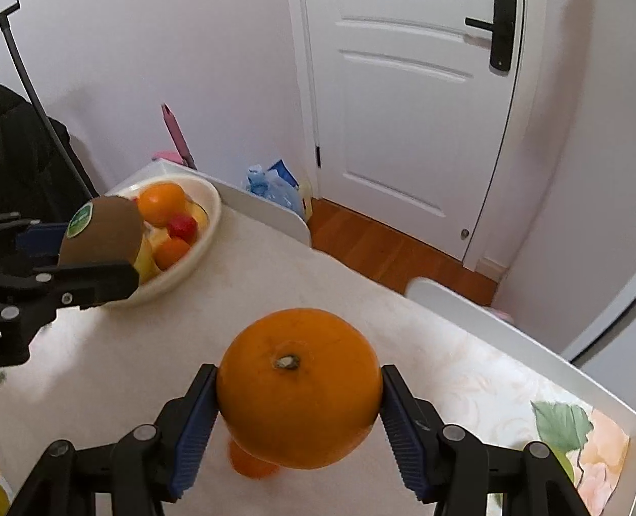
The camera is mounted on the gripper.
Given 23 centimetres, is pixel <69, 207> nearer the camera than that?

No

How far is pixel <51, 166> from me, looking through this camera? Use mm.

Close to 447 millimetres.

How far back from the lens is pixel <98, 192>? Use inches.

Roughly 27.4 inches.

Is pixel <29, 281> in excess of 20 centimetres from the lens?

No

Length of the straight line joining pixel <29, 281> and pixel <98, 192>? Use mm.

815 millimetres

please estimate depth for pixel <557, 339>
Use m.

That's 0.283 metres.

